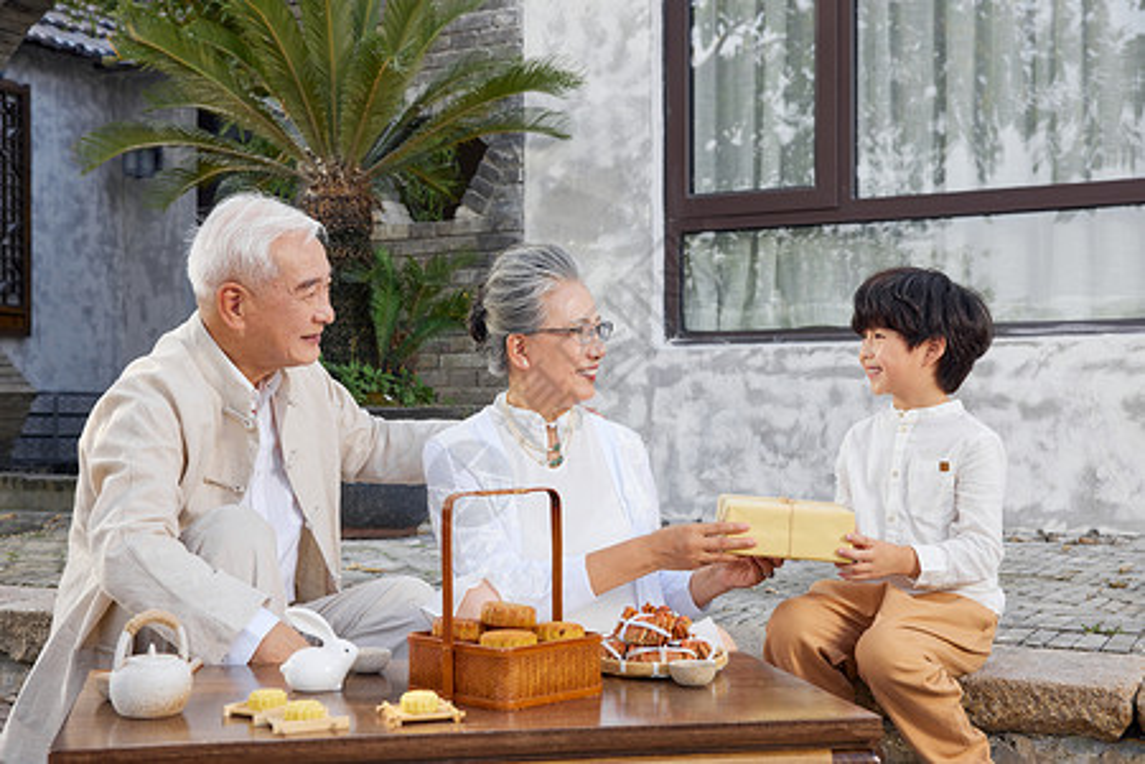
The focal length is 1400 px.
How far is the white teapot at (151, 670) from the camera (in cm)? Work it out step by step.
Edges: (152, 610), (152, 719)
Real size ≈ 16.5 cm
Apparent size = 719 - 610 = 109 px
Depth = focal length × real size / apparent size = 1400 × 16.5 / 109 = 211.9 cm
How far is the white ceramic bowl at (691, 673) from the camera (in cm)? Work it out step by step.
Edges: (668, 669), (719, 670)
Real size ≈ 8.7 cm
Apparent size = √((719 - 668)² + (670 - 669)²) = 51 px
Depth = focal length × real size / apparent size = 1400 × 8.7 / 51 = 238.8 cm
